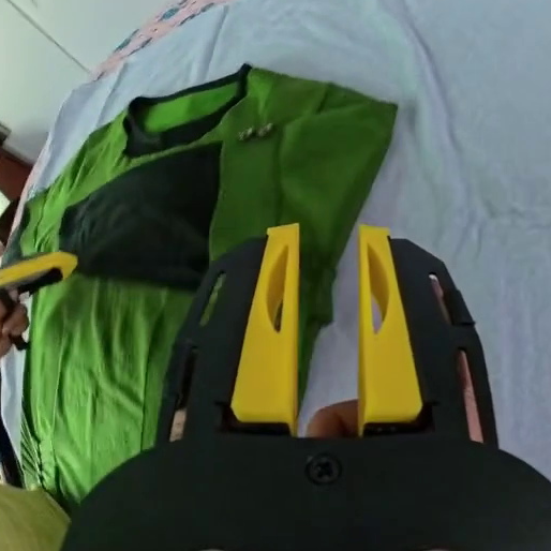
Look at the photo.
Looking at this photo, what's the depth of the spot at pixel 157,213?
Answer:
Maybe 304 millimeters.
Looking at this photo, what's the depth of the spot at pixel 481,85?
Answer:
Maybe 172 millimeters.
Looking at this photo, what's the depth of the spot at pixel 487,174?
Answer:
Maybe 165 millimeters.
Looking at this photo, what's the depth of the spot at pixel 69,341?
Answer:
Maybe 358 millimeters.
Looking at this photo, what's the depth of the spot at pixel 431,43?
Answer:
Maybe 213 millimeters.
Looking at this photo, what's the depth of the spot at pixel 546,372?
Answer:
Maybe 116 millimeters.
